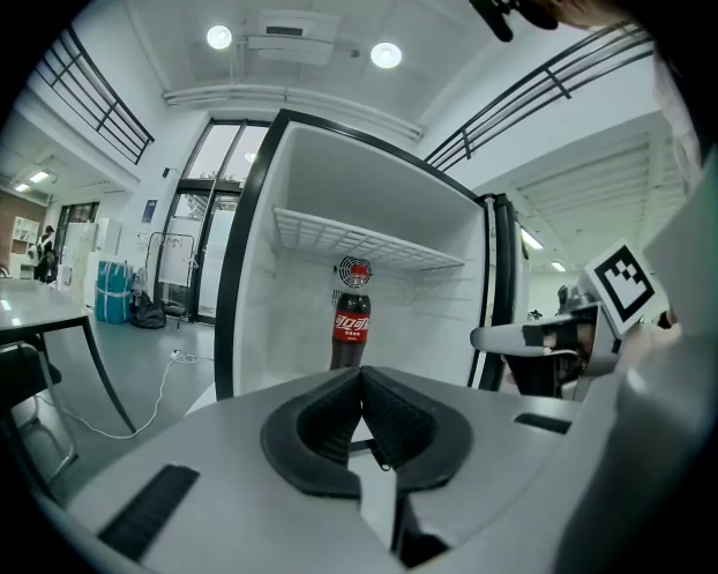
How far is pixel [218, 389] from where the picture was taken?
Somewhere near 146mm.
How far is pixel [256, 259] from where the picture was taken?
Somewhere near 185mm.
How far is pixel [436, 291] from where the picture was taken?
Somewhere near 387mm.
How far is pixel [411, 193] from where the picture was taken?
Somewhere near 288mm.
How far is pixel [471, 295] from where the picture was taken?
Somewhere near 301mm.
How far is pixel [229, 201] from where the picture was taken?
Somewhere near 2723mm.
